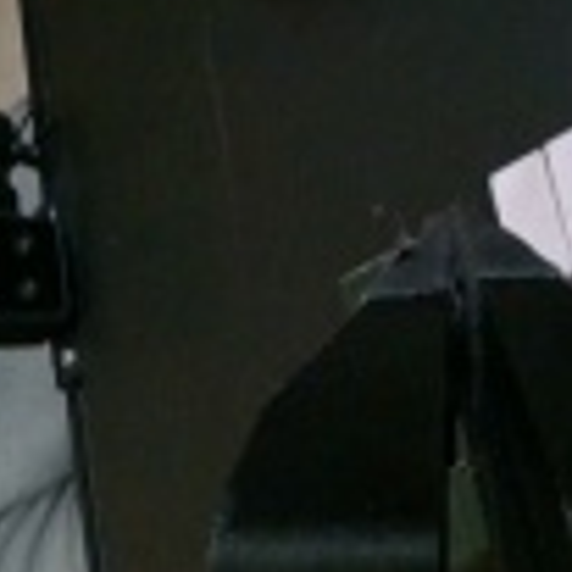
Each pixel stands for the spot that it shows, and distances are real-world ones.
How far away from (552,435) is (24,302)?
41.7 centimetres

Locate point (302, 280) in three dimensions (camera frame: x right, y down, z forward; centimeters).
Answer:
(0.8, -0.2, 40.5)

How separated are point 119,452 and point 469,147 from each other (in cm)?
21.1

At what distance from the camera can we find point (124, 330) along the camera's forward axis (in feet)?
1.530

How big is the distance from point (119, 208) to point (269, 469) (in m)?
0.412

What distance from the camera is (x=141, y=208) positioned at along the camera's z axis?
472 mm

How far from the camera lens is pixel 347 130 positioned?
40.3 cm

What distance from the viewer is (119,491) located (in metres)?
0.453

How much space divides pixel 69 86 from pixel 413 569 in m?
0.479

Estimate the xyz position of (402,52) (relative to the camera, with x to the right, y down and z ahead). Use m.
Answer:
(0.053, -0.080, 0.390)

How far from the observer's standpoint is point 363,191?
0.392 m

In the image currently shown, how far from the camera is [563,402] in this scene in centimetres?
8.5

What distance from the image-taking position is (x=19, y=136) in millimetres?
510

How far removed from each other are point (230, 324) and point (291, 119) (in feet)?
0.259

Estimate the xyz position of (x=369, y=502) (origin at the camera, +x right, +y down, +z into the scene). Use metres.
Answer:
(0.007, 0.014, 0.076)

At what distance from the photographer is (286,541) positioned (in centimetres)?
7.5

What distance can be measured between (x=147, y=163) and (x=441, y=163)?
0.571 ft

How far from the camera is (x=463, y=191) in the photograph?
0.363 meters
